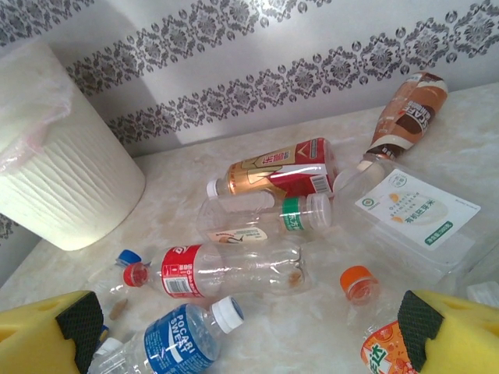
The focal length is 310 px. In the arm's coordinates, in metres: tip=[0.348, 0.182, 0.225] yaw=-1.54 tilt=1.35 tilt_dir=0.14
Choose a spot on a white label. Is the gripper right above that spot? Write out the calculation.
White label: pixel (413, 210)
Spot straight below the gripper: below the image
Gap right in the image ≈ 0.090 m
Gap up in the image ≈ 0.151 m
Image right, in the arm's axes = (cos(yaw), sin(yaw)) = (cos(-1.54), sin(-1.54)) = (0.031, -1.000)
Image up, in the arm's axes = (-sin(yaw), cos(yaw)) = (1.000, 0.031)
Move = gap right × image right + gap up × image up = 0.090 × (0.031, -1.000) + 0.151 × (1.000, 0.031) = (0.154, -0.085) m
Goal = tip + move = (0.348, 0.182) + (0.154, -0.085) = (0.502, 0.097) m
Length of the move = √(0.154² + (-0.085)²) = 0.176 m
Lined up (within 0.02 m)? 0.176 ≥ 0.02, so no
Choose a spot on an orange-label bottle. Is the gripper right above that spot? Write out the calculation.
Orange-label bottle: pixel (386, 347)
Spot straight below the gripper: below the image
Gap right in the image ≈ 0.029 m
Gap up in the image ≈ 0.043 m
Image right, in the arm's axes = (cos(yaw), sin(yaw)) = (cos(-1.54), sin(-1.54)) = (0.031, -1.000)
Image up, in the arm's axes = (-sin(yaw), cos(yaw)) = (1.000, 0.031)
Move = gap right × image right + gap up × image up = 0.029 × (0.031, -1.000) + 0.043 × (1.000, 0.031) = (0.044, -0.028) m
Goal = tip + move = (0.348, 0.182) + (0.044, -0.028) = (0.392, 0.154) m
Length of the move = √(0.044² + (-0.028)²) = 0.052 m
Lined up (within 0.02 m)? 0.052 ≥ 0.02, so no
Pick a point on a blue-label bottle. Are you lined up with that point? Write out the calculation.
Blue-label bottle: pixel (176, 338)
Spot straight below the gripper: below the image
Gap right in the image ≈ -0.143 m
Gap up in the image ≈ 0.076 m
Image right, in the arm's axes = (cos(yaw), sin(yaw)) = (cos(-1.54), sin(-1.54)) = (0.031, -1.000)
Image up, in the arm's axes = (-sin(yaw), cos(yaw)) = (1.000, 0.031)
Move = gap right × image right + gap up × image up = -0.143 × (0.031, -1.000) + 0.076 × (1.000, 0.031) = (0.072, 0.145) m
Goal = tip + move = (0.348, 0.182) + (0.072, 0.145) = (0.420, 0.327) m
Length of the move = √(0.072² + 0.145²) = 0.162 m
Lined up (within 0.02 m)? 0.162 ≥ 0.02, so no
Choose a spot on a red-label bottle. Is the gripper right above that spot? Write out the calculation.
Red-label bottle: pixel (225, 269)
Spot straight below the gripper: below the image
Gap right in the image ≈ -0.103 m
Gap up in the image ≈ 0.146 m
Image right, in the arm's axes = (cos(yaw), sin(yaw)) = (cos(-1.54), sin(-1.54)) = (0.031, -1.000)
Image up, in the arm's axes = (-sin(yaw), cos(yaw)) = (1.000, 0.031)
Move = gap right × image right + gap up × image up = -0.103 × (0.031, -1.000) + 0.146 × (1.000, 0.031) = (0.143, 0.108) m
Goal = tip + move = (0.348, 0.182) + (0.143, 0.108) = (0.491, 0.290) m
Length of the move = √(0.143² + 0.108²) = 0.179 m
Lined up (within 0.02 m)? 0.179 ≥ 0.02, so no
